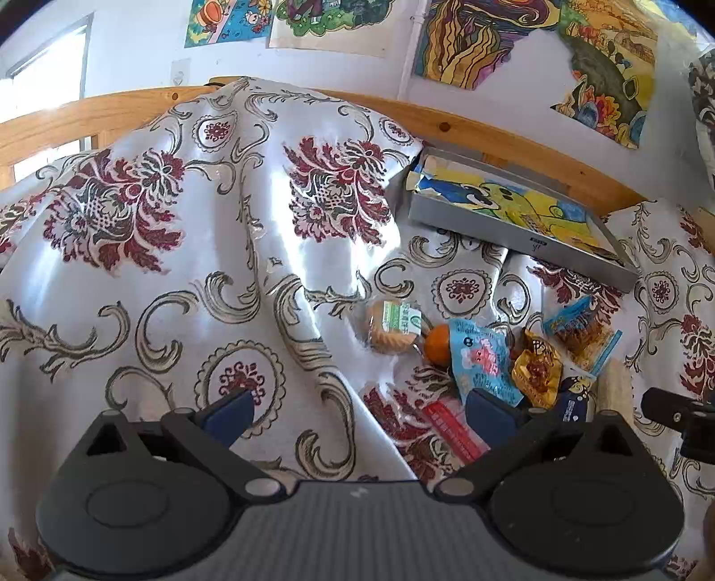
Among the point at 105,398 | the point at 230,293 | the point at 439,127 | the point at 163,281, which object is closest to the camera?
the point at 105,398

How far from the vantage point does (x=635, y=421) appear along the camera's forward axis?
245mm

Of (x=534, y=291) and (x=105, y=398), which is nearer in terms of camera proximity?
(x=105, y=398)

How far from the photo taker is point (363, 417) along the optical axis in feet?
0.637

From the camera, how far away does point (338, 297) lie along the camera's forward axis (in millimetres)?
308

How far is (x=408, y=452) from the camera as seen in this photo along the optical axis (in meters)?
0.224

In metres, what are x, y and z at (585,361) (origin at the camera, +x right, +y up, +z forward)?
(0.263, -0.060, 0.321)

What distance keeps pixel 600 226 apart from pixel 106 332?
0.705 m

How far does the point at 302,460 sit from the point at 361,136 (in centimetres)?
41.3

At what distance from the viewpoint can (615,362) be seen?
28.7 centimetres

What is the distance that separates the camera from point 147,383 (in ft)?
0.603

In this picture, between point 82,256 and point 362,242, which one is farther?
point 362,242

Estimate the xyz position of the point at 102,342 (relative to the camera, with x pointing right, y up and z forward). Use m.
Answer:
(-0.169, -0.021, 0.168)

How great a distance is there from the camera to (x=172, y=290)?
0.236m

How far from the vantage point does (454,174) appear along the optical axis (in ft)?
1.791

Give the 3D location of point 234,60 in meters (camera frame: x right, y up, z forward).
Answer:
(-0.286, 0.567, 0.553)

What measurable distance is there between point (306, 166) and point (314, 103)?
5.24 inches

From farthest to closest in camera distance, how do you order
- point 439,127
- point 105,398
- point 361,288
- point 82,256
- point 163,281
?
point 439,127, point 361,288, point 163,281, point 82,256, point 105,398

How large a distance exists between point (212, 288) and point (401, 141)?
0.363m

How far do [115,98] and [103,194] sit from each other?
9.11 inches

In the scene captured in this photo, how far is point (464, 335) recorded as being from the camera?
0.285 metres

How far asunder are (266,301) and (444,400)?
0.165m

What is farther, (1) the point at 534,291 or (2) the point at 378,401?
(1) the point at 534,291
